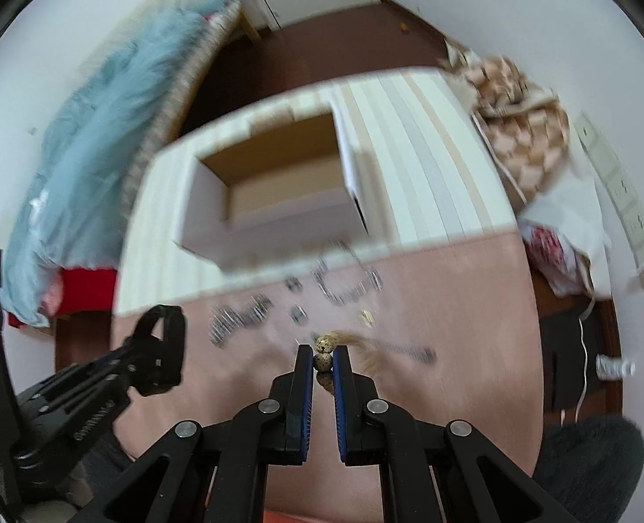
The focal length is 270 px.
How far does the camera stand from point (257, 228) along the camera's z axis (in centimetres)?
23.5

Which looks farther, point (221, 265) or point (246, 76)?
point (246, 76)

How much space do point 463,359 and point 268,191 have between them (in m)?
0.27

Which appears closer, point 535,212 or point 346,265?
point 346,265

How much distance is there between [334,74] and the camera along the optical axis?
3.533 ft

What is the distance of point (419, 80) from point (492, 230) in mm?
260

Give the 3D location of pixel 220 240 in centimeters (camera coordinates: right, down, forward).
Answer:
(-9.8, -2.2, 24.8)

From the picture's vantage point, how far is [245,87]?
1.28 metres

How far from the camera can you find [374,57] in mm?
1060

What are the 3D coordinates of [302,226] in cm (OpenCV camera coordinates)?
(-1.8, -3.2, 24.3)

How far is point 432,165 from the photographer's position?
0.27 m

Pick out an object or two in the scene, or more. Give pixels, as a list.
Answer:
- bead bracelet (324,346)

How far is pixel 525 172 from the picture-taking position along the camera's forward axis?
465 millimetres

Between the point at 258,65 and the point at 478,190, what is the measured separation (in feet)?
5.62

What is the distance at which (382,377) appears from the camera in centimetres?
21.1

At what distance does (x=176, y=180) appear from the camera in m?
0.40

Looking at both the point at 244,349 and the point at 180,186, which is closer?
the point at 244,349

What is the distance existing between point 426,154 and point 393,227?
3.98 inches
